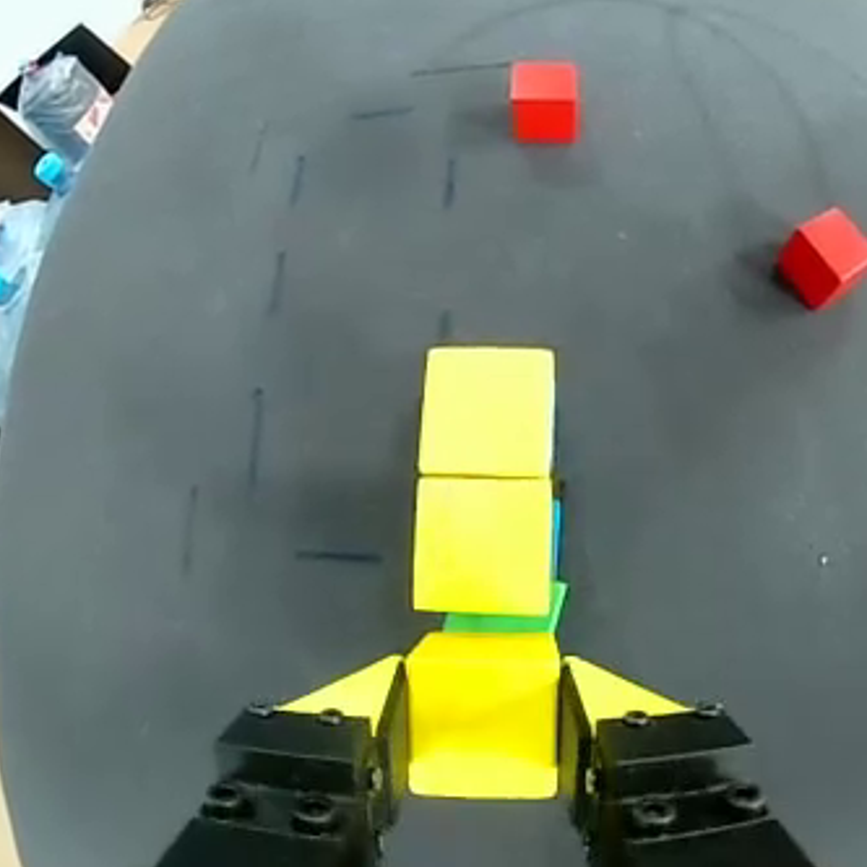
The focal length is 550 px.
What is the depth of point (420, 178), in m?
0.245
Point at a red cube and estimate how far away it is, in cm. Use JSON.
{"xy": [545, 82], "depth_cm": 21.4}
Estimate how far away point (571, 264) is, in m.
0.227
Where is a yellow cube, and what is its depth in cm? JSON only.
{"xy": [488, 407], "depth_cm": 12.6}
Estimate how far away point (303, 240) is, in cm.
24.6
